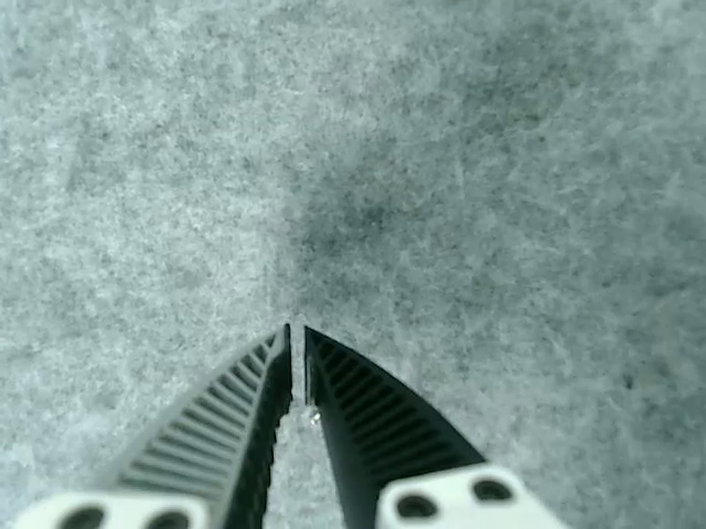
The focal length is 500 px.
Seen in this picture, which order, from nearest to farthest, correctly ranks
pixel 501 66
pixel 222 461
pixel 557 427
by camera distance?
pixel 222 461 < pixel 501 66 < pixel 557 427

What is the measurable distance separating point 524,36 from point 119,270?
0.387ft

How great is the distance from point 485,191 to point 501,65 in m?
0.029

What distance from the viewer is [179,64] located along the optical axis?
0.404 ft

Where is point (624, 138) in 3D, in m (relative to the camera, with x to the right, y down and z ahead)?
(0.065, -0.028, 0.119)

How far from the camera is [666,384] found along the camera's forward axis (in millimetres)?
133

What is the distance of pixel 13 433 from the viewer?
149 mm

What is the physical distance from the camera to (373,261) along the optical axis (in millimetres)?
131

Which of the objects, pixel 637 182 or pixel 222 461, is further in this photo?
pixel 637 182

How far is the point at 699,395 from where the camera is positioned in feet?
0.438

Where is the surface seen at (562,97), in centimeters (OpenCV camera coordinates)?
(4.9, -3.8, 11.8)

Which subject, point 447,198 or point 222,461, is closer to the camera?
point 222,461

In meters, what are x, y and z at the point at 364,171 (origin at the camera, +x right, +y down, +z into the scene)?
(0.003, -0.022, 0.125)

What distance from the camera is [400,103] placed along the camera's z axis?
121 millimetres

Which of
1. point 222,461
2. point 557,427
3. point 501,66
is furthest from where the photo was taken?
point 557,427

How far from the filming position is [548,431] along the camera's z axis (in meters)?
0.139

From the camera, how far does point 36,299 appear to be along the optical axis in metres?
0.139

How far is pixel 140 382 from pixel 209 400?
2.26 inches

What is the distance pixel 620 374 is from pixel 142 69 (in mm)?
146

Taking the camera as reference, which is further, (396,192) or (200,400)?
(396,192)

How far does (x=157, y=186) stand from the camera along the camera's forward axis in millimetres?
130

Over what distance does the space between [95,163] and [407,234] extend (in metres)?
0.083
